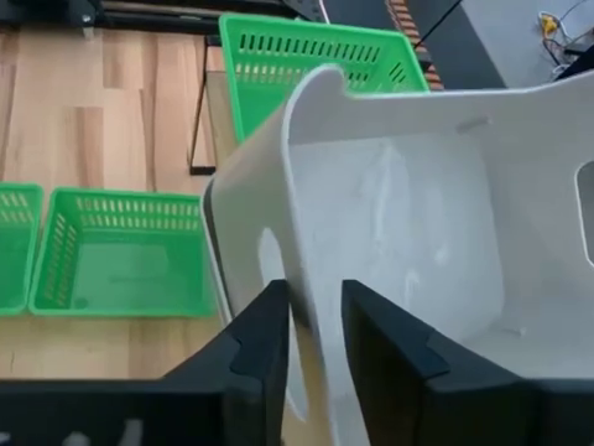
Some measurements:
Pixel (485, 371) and pixel (212, 306): which of them is farther from the lens? Tell me briefly. -> It would be pixel (212, 306).
I need to know which of pixel (522, 51) and pixel (291, 55) is farther from the camera. Tell me briefly. -> Probably pixel (522, 51).
How far is pixel (67, 362) from pixel (185, 161) (centimeters)? Tell me briefly. -> Roughly 23.8 cm in a straight line.
Is the distance from the camera to pixel (67, 362) smaller than the distance from the camera to pixel (185, 161)? (Y/N) -> Y.
